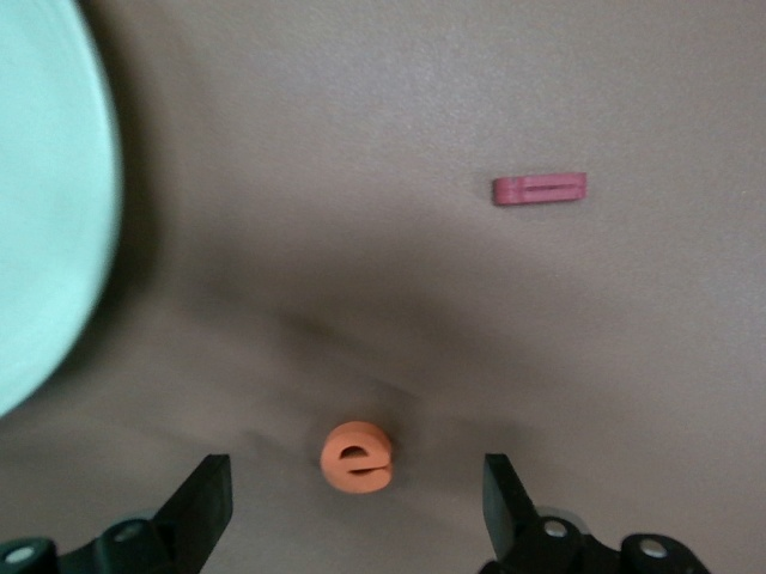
[request] Am I, at my fingertips, closer than 0.3 m to the green plate at <60, 144>?
[reply] yes
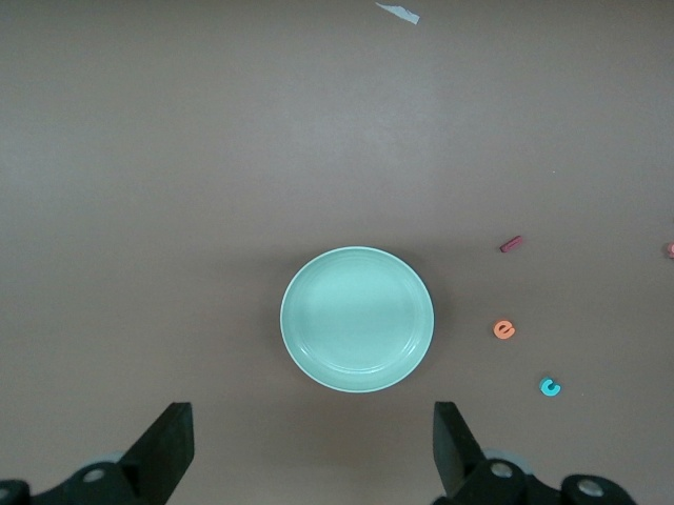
[request] Am I, at my fingertips, closer than 0.2 m to the green plate at <356, 309>?
[reply] no
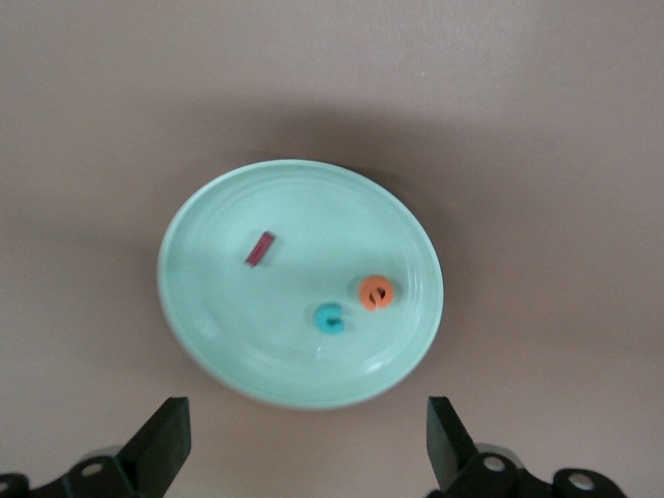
[request] Am I, at my fingertips, closer than 0.2 m to the green plate at <243, 316>?
[reply] yes
